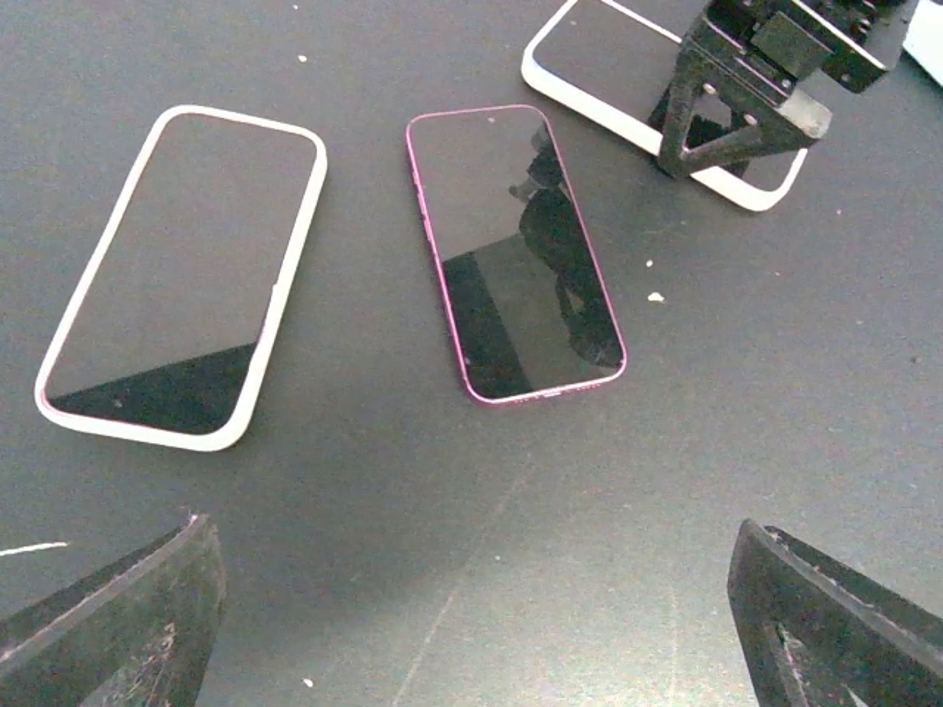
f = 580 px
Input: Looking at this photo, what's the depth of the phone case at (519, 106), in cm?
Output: 28.8 centimeters
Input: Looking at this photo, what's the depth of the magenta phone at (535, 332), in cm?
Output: 24.7 centimeters
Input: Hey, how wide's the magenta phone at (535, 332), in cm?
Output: 7.2 centimeters
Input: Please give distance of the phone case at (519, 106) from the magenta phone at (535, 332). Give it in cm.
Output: 12.2 centimeters
